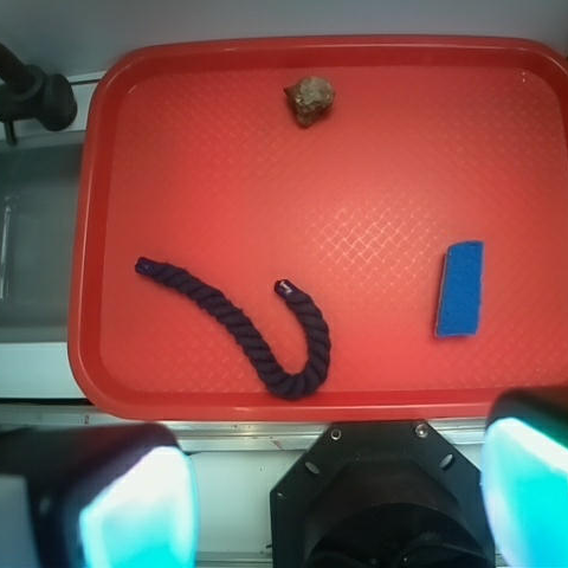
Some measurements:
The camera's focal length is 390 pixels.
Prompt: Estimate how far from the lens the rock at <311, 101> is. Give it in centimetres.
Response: About 29.2 centimetres.

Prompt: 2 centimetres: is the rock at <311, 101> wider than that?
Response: Yes.

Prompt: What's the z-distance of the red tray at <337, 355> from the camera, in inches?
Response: About 11.4 inches.

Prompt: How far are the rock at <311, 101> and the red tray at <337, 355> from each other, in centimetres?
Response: About 19.2 centimetres.

